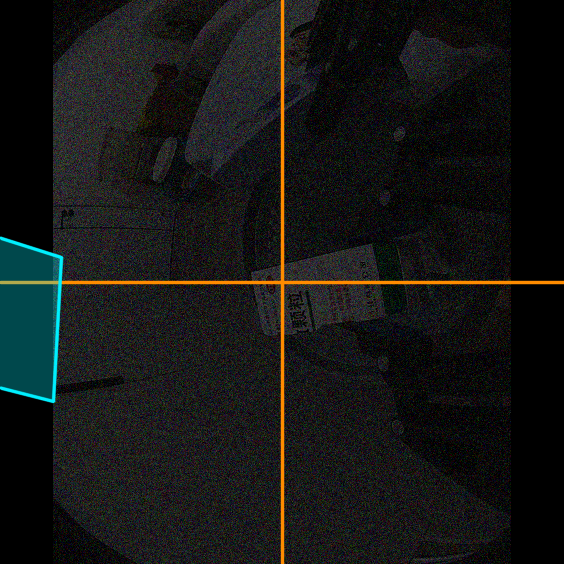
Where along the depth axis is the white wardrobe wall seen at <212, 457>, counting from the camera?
Around 205 mm.

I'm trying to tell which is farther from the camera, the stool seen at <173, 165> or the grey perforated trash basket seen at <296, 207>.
The stool.

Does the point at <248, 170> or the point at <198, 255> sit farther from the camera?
The point at <198, 255>.

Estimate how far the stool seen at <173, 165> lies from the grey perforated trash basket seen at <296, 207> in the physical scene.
Around 984 mm.

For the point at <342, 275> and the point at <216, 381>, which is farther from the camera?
The point at <216, 381>.

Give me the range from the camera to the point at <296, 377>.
Around 440 mm.

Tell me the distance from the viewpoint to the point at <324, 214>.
Around 322 mm.

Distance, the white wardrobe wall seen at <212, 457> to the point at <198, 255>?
Around 1299 mm.

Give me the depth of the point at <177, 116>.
Around 993 mm.

